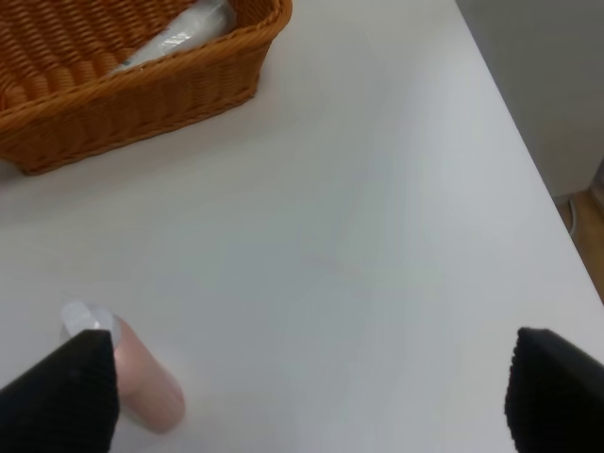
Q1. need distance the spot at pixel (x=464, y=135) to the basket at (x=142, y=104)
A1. 26.4 centimetres

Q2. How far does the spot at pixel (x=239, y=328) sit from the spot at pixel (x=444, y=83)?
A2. 29.0 centimetres

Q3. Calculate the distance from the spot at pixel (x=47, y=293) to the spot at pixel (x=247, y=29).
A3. 24.7 centimetres

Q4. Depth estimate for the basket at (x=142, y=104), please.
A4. 45.3 centimetres

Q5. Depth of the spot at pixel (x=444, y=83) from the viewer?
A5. 51.4 centimetres

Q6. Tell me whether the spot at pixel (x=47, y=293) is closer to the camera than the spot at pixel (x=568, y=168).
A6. Yes

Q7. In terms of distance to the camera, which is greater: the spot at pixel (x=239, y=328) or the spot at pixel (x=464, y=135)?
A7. The spot at pixel (x=464, y=135)

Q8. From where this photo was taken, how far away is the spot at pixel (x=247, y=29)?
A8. 42.5 centimetres

